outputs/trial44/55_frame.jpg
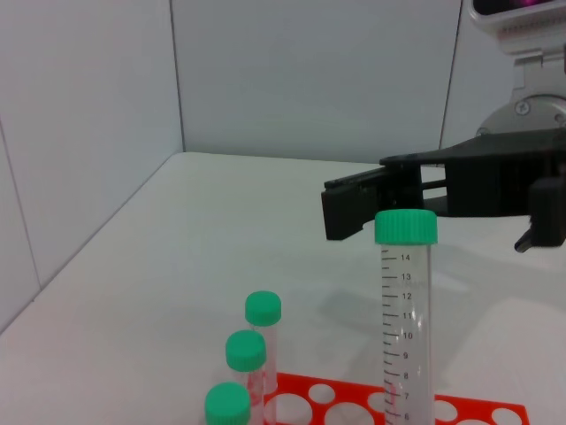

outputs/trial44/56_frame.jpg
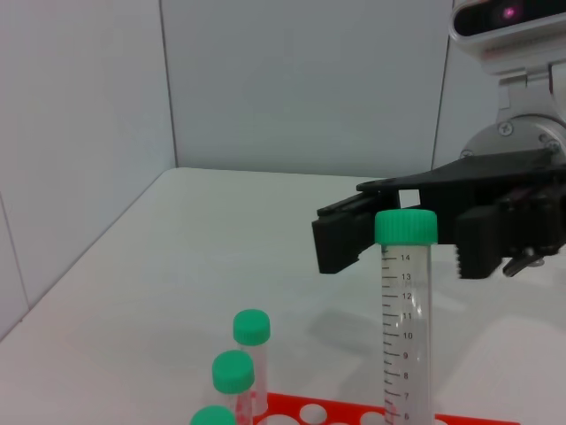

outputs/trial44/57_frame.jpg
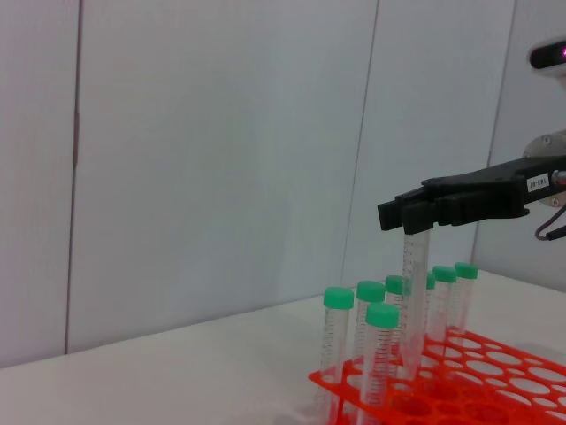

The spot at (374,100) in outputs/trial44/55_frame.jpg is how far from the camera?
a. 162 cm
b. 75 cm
b
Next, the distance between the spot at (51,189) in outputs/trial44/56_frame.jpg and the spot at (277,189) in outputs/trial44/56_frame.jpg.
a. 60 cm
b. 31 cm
b
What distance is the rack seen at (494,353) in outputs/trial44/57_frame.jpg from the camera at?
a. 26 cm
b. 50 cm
b
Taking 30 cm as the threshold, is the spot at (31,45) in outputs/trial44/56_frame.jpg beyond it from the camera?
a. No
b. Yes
b
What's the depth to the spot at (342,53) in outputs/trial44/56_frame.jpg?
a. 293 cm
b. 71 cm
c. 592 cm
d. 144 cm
b
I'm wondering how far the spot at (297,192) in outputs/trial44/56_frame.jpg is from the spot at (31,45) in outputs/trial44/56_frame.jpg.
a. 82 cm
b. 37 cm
b
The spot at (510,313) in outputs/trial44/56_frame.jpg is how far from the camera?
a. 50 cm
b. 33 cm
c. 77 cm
a
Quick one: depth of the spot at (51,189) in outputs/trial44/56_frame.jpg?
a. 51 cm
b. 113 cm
a
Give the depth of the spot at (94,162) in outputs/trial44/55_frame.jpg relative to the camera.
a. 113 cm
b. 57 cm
b
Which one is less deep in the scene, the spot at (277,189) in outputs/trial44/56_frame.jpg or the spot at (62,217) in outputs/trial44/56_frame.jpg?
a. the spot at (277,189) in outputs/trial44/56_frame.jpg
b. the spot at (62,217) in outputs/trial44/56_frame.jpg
b
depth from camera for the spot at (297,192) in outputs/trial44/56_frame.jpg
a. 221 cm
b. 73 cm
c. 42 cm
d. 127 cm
b
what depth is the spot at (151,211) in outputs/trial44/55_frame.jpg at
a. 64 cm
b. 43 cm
a
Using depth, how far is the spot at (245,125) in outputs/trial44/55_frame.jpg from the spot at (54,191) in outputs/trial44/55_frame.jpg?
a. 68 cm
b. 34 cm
b
